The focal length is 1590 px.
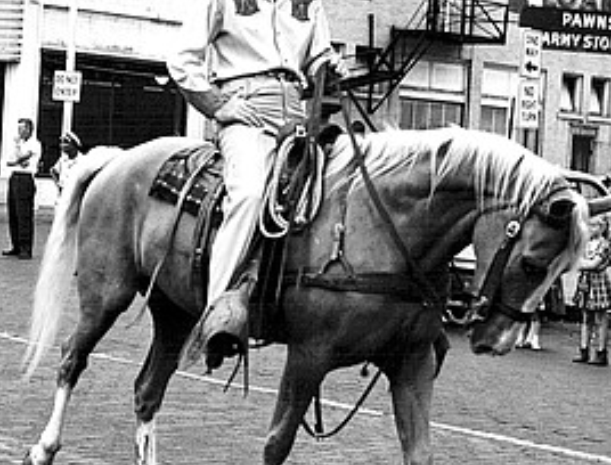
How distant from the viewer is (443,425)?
11.3 metres

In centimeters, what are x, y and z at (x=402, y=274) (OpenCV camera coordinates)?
(40, 17, 668)

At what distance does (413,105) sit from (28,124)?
722 inches

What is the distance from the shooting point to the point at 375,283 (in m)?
6.68

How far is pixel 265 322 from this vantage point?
697cm

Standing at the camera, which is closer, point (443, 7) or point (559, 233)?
point (559, 233)

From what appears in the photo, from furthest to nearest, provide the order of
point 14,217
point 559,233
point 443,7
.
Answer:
point 443,7
point 14,217
point 559,233

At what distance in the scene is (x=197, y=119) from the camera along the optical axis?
38668 mm

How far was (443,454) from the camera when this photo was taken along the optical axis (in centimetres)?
1005

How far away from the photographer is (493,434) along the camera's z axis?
11069mm

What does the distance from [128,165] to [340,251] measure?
170 centimetres

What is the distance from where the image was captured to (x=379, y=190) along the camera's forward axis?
6.80 m

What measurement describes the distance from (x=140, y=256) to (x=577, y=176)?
2347 millimetres

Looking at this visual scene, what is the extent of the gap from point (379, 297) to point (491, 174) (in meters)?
0.69

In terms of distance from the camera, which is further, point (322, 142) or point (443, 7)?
point (443, 7)

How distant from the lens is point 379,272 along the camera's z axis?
6685 millimetres

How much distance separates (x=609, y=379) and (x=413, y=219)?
9.54 meters

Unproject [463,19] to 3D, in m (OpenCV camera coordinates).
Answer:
(4.06, -5.50, 41.58)

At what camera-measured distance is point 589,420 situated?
12.3 m

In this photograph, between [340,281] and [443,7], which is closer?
[340,281]

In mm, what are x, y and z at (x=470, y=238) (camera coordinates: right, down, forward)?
(675, 23, 6649)

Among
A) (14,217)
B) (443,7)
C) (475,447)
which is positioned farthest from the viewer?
(443,7)

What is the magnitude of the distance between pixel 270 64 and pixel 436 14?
3450 cm
